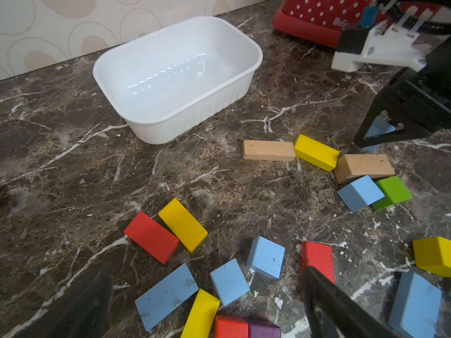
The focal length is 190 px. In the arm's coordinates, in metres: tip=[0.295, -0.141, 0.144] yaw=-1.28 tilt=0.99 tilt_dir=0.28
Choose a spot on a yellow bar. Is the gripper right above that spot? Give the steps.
Yellow bar: pixel (179, 220)
Spot straight below the gripper: (205, 281)
Error right in the image ≈ -0.032 m
Error up in the image ≈ 0.061 m
Image right, in the arm's axes = (cos(yaw), sin(yaw)) = (cos(-1.28), sin(-1.28)) = (0.287, -0.958)
Image up, in the arm's axes = (-sin(yaw), cos(yaw)) = (0.958, 0.287)
Move = error right × image right + error up × image up = -0.032 × (0.287, -0.958) + 0.061 × (0.958, 0.287) = (0.049, 0.048) m
Goal = tip + move = (0.295, -0.141) + (0.049, 0.048) = (0.344, -0.093) m
Length of the move = √(0.049² + 0.048²) = 0.069 m
Lined up (within 0.02 m)? 0.069 ≥ 0.02, so no
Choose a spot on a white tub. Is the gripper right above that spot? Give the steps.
White tub: pixel (170, 78)
Spot straight below the gripper: (205, 281)
Error right in the image ≈ -0.067 m
Error up in the image ≈ 0.309 m
Image right, in the arm's axes = (cos(yaw), sin(yaw)) = (cos(-1.28), sin(-1.28)) = (0.287, -0.958)
Image up, in the arm's axes = (-sin(yaw), cos(yaw)) = (0.958, 0.287)
Move = error right × image right + error up × image up = -0.067 × (0.287, -0.958) + 0.309 × (0.958, 0.287) = (0.277, 0.153) m
Goal = tip + move = (0.295, -0.141) + (0.277, 0.153) = (0.572, 0.012) m
Length of the move = √(0.277² + 0.153²) = 0.316 m
Lined up (within 0.02 m)? 0.316 ≥ 0.02, so no
